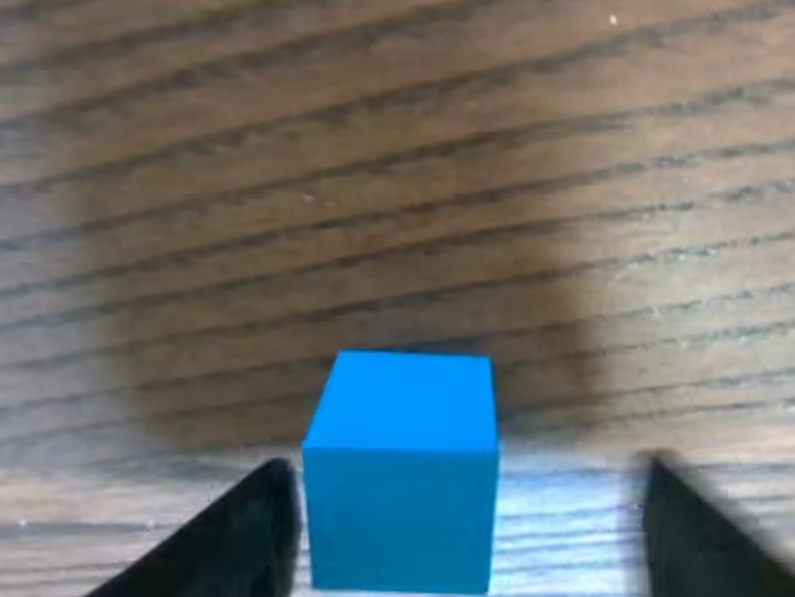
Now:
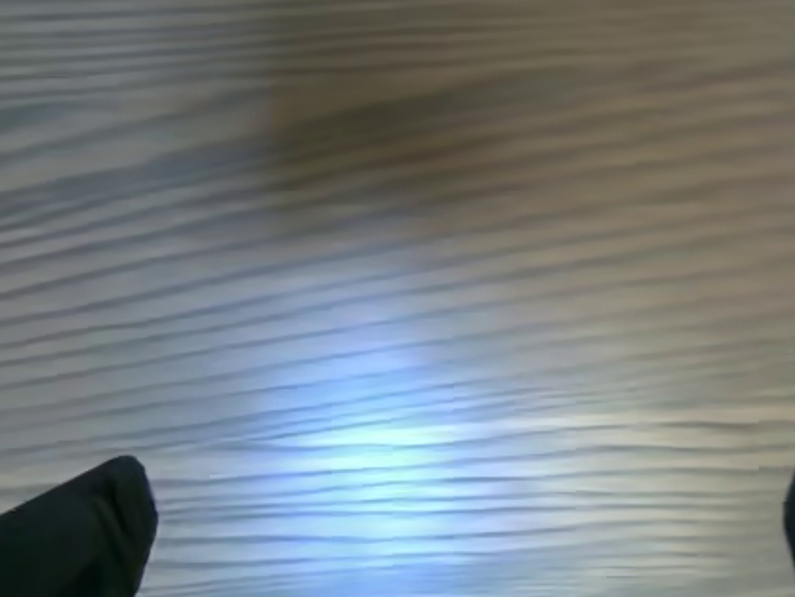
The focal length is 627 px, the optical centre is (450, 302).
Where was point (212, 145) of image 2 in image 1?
out of view
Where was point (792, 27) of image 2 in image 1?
out of view
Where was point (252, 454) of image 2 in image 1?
out of view
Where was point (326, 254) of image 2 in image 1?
out of view
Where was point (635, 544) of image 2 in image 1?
out of view
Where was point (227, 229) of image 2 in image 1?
out of view
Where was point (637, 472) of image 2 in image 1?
out of view
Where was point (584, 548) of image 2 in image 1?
out of view
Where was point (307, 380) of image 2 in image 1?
out of view
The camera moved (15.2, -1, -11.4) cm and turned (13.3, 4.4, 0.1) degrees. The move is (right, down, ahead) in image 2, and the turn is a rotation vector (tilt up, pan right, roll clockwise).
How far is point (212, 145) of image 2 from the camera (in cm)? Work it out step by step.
In image 1: out of view, so can't triangulate
Depth ~ 20.7 cm
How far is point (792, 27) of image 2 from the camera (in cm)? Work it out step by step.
In image 1: out of view, so can't triangulate
Depth ~ 21.4 cm
